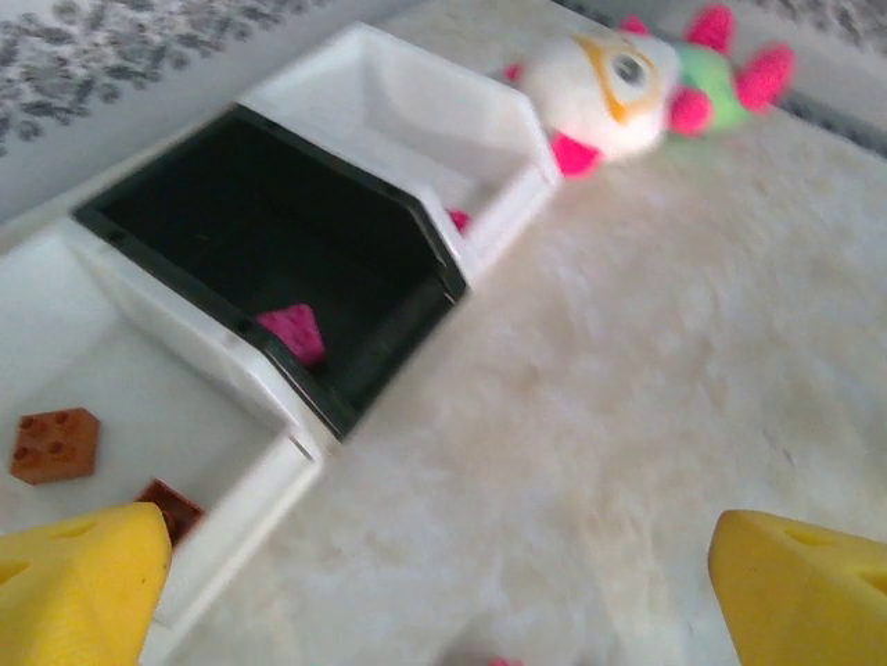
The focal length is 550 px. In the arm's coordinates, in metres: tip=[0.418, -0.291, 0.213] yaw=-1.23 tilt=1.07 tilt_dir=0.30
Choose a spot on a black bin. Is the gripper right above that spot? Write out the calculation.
Black bin: at (247, 218)
Going straight down, the gripper lands at: (409, 649)
Error right in the image ~ -0.123 m
Error up in the image ~ 0.261 m
Image right, in the arm's axes = (cos(yaw), sin(yaw)) = (cos(-1.23), sin(-1.23)) = (0.334, -0.942)
Image up, in the arm's axes = (-sin(yaw), cos(yaw)) = (0.942, 0.334)
Move = error right * image right + error up * image up = -0.123 * (0.334, -0.942) + 0.261 * (0.942, 0.334) = (0.205, 0.203) m
Target = tip + move = (0.418, -0.291) + (0.205, 0.203) = (0.623, -0.088) m
Length of the move = sqrt(0.205**2 + 0.203**2) = 0.289 m
Lined up (within 0.02 m)? 0.289 >= 0.02, so no
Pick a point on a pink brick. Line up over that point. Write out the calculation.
Pink brick: at (294, 325)
Going straight down, the gripper lands at: (409, 649)
Error right in the image ~ -0.073 m
Error up in the image ~ 0.162 m
Image right, in the arm's axes = (cos(yaw), sin(yaw)) = (cos(-1.23), sin(-1.23)) = (0.334, -0.942)
Image up, in the arm's axes = (-sin(yaw), cos(yaw)) = (0.942, 0.334)
Move = error right * image right + error up * image up = -0.073 * (0.334, -0.942) + 0.162 * (0.942, 0.334) = (0.128, 0.123) m
Target = tip + move = (0.418, -0.291) + (0.128, 0.123) = (0.546, -0.168) m
Length of the move = sqrt(0.128**2 + 0.123**2) = 0.178 m
Lined up before the move (within 0.02 m)? 0.178 >= 0.02, so no
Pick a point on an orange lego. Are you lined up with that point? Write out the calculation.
Orange lego: at (57, 443)
Going straight down, the gripper lands at: (409, 649)
Error right in the image ~ -0.181 m
Error up in the image ~ 0.085 m
Image right, in the arm's axes = (cos(yaw), sin(yaw)) = (cos(-1.23), sin(-1.23)) = (0.334, -0.942)
Image up, in the arm's axes = (-sin(yaw), cos(yaw)) = (0.942, 0.334)
Move = error right * image right + error up * image up = -0.181 * (0.334, -0.942) + 0.085 * (0.942, 0.334) = (0.020, 0.199) m
Target = tip + move = (0.418, -0.291) + (0.020, 0.199) = (0.438, -0.092) m
Length of the move = sqrt(0.020**2 + 0.199**2) = 0.200 m
Lined up (within 0.02 m)? 0.200 >= 0.02, so no
